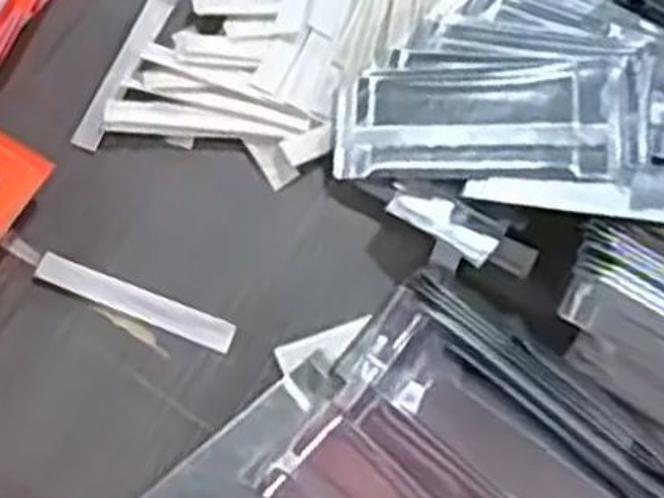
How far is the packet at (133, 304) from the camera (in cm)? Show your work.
Edge pixels: (36, 264), (232, 342)
Real size ≈ 9.5 cm
Size in pixels = sqrt((232 - 36)^2 + (342 - 264)^2) = 211 px
Focal length ≈ 1050 px
Distance = focal length * real size / size in pixels = 1050 * 9.5 / 211 = 47.3 cm
